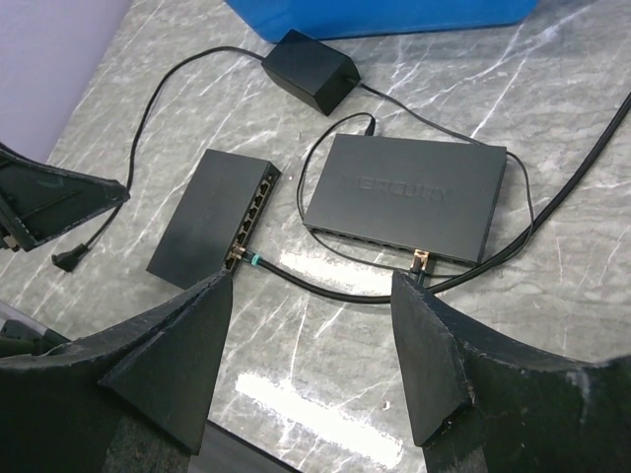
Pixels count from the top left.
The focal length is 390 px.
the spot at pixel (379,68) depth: 43 centimeters.
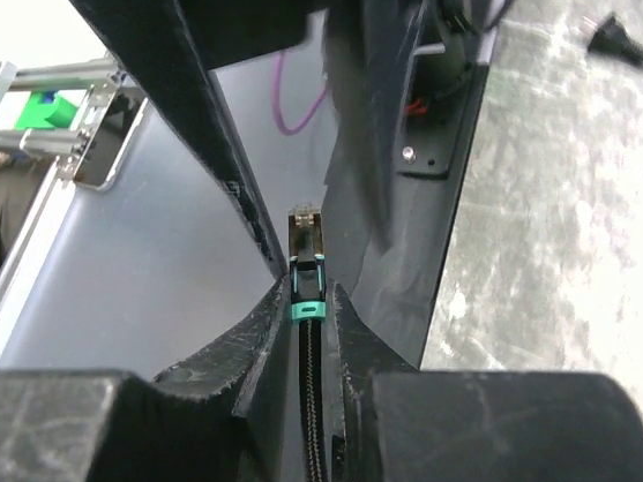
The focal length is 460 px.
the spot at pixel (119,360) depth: 47 centimeters.
